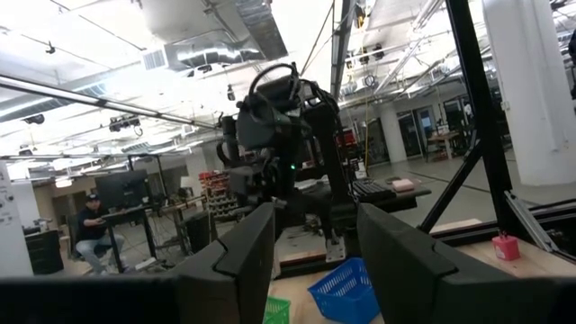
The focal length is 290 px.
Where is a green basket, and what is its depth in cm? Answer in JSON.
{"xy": [276, 310], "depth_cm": 51.0}
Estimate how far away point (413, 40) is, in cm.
416.5
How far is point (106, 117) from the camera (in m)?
4.377
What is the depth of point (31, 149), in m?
4.199
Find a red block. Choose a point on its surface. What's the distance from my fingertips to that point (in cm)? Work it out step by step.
Where the fingertips would meet: at (317, 215), depth ≈ 11.0 cm
Red block: at (505, 242), depth ≈ 58.4 cm
Forward = object depth − fingertip depth = 58.4 − 11.0 = 47.4 cm
Right of the fingertips ≈ 42.5 cm
Down from the fingertips ≈ 13.8 cm
Total distance = √(forward² + right² + down²) = √(47.4² + 42.5² + 13.8²) = 65.1 cm
